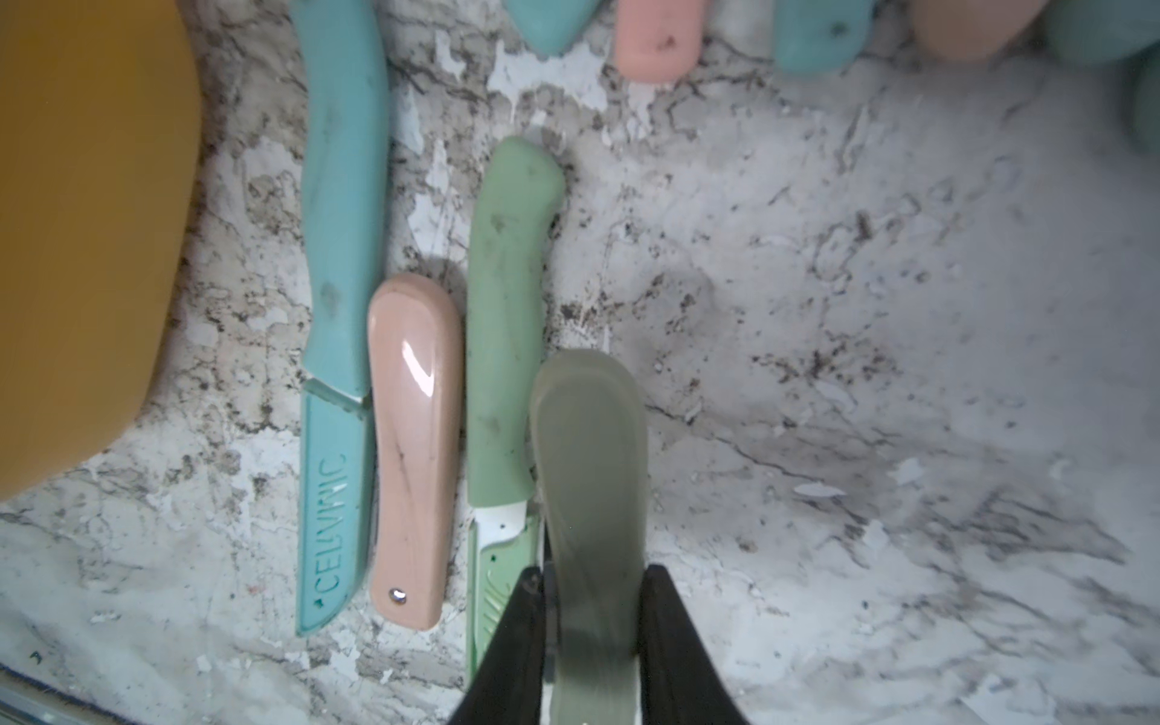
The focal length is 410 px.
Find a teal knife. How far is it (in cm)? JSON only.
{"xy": [342, 252], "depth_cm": 9.7}
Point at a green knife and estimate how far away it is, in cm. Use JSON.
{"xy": [509, 315], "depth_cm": 9.6}
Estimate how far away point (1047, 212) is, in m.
0.088
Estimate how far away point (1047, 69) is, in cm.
8.1
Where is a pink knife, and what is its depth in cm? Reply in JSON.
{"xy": [415, 439], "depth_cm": 10.6}
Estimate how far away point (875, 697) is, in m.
0.124
